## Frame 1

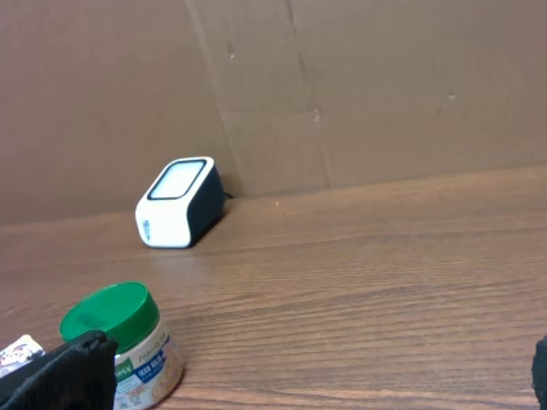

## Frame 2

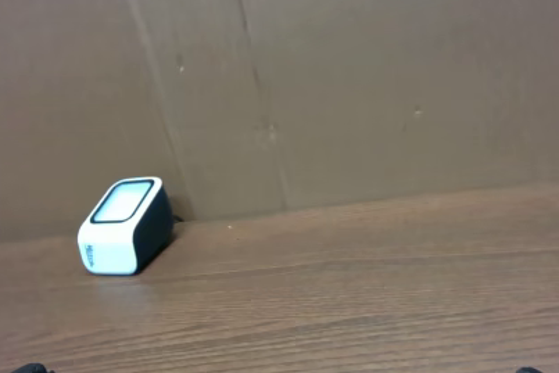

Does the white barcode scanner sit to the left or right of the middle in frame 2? left
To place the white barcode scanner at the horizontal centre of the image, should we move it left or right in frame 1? right
